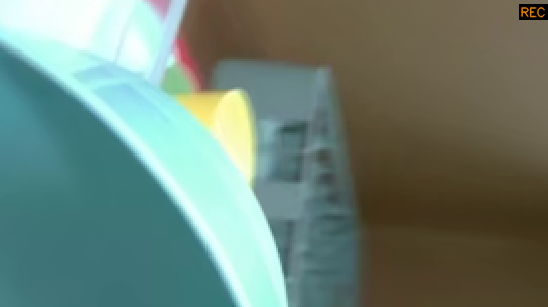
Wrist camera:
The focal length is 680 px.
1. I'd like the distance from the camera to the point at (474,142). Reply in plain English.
The camera sees the point at (474,142) at a depth of 90.7 centimeters.
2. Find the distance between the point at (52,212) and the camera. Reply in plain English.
From the lens, the point at (52,212) is about 12.4 centimeters away.
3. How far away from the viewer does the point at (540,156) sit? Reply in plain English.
The point at (540,156) is at a depth of 91.3 centimeters.
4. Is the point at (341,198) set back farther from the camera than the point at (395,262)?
Nope
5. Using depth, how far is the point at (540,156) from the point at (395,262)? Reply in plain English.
The 3D distance between the point at (540,156) and the point at (395,262) comes to 33.9 centimeters.
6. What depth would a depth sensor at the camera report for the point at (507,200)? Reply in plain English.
The image puts the point at (507,200) at a depth of 102.6 centimeters.
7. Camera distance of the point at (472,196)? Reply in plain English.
From the lens, the point at (472,196) is about 103.2 centimeters away.
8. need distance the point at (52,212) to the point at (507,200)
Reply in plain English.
The estimated distance from the point at (507,200) to the point at (52,212) is 98.7 centimeters.
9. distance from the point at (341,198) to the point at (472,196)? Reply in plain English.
The point at (341,198) and the point at (472,196) sit about 26.5 centimeters from each other.
